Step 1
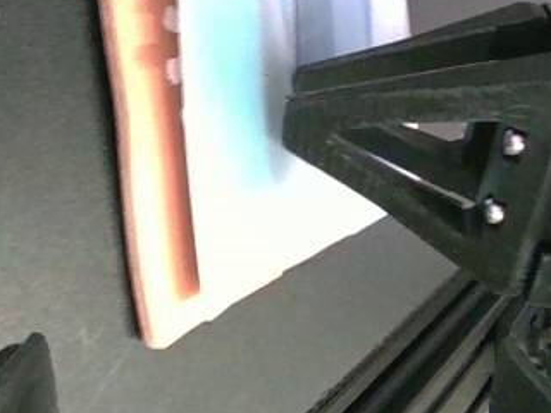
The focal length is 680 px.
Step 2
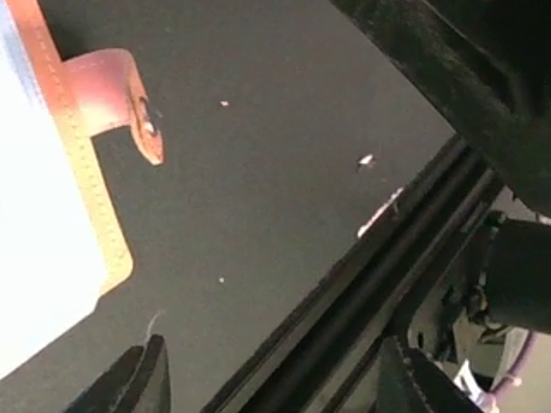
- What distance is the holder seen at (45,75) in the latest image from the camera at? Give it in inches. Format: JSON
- {"result_in": 6.5}
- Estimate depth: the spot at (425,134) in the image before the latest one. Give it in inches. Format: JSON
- {"result_in": 8.5}
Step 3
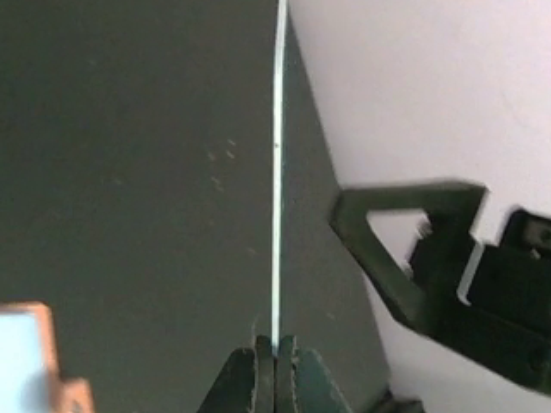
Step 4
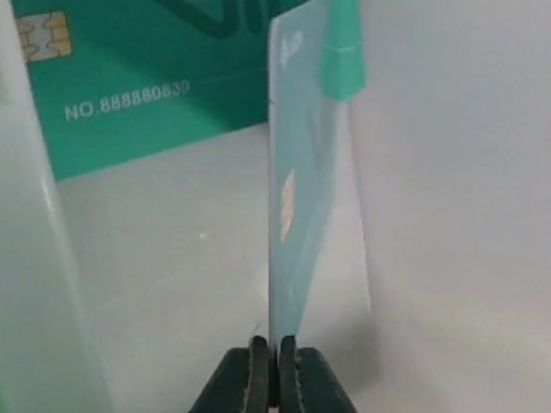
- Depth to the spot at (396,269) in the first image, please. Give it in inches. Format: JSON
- {"result_in": 11.7}
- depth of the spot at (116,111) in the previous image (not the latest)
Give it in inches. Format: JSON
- {"result_in": 17.8}
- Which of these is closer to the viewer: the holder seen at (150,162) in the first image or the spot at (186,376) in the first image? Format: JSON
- {"result": "holder seen at (150,162) in the first image"}
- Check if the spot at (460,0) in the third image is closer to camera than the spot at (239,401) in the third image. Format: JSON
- {"result": false}
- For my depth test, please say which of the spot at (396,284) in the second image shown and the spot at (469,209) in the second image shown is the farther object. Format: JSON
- {"result": "spot at (469,209) in the second image shown"}
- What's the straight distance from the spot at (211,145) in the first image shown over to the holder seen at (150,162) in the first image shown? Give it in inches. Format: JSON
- {"result_in": 0.8}
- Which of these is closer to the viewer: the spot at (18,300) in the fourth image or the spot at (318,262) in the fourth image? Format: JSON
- {"result": "spot at (18,300) in the fourth image"}
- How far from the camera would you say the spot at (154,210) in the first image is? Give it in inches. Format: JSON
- {"result_in": 6.7}
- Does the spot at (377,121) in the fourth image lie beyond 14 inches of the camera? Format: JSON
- {"result": false}
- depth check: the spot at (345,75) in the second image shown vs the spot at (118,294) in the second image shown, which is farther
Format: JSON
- {"result": "spot at (345,75) in the second image shown"}
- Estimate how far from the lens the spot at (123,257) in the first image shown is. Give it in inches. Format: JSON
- {"result_in": 6.7}
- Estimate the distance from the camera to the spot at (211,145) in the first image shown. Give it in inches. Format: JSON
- {"result_in": 7.1}
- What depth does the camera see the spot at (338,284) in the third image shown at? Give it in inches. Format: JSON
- {"result_in": 27.5}
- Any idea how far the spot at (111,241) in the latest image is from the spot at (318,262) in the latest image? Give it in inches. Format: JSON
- {"result_in": 2.4}
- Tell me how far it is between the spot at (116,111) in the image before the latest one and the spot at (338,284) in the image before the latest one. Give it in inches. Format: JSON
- {"result_in": 13.1}
